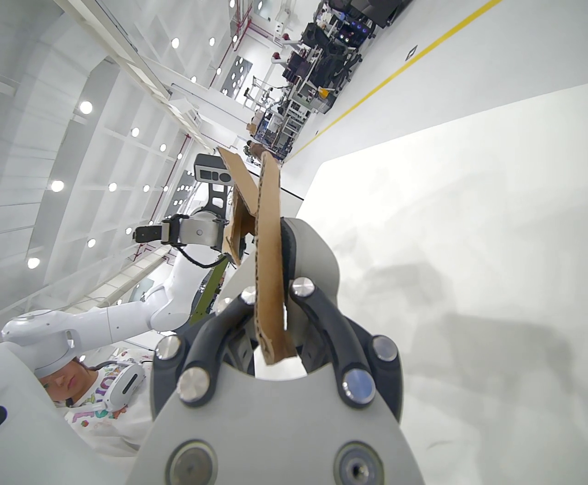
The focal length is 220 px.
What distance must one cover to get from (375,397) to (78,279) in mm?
6604

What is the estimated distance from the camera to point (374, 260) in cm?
30.0

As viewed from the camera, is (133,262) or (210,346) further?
(133,262)

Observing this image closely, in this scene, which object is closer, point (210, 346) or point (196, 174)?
point (210, 346)

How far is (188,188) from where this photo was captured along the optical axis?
6015 mm

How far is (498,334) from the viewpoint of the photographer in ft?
0.454

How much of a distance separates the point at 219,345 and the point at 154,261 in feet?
22.354

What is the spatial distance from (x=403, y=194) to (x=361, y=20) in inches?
150.68

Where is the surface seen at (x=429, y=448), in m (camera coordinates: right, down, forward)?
(0.102, 0.164, 0.142)

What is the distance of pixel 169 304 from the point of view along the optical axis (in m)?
0.507

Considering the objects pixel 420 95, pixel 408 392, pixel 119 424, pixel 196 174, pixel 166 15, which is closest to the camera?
pixel 408 392

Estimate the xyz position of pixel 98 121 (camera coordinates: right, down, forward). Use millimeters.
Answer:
(-3291, -1795, 3507)

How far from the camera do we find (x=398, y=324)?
0.220 metres

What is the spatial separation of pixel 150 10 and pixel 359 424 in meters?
4.778

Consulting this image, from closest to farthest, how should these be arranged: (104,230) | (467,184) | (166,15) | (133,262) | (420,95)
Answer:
1. (467,184)
2. (420,95)
3. (166,15)
4. (104,230)
5. (133,262)

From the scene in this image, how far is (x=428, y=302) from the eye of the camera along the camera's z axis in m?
0.200

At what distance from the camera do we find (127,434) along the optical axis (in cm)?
60.1

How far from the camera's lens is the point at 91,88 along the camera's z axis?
10.657 feet

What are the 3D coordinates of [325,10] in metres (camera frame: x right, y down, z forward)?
(0.499, -3.159, 3.032)

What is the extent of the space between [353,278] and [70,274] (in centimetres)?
628.3

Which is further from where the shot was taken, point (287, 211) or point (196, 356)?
point (287, 211)

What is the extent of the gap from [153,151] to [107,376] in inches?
228.55

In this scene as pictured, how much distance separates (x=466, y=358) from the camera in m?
0.150
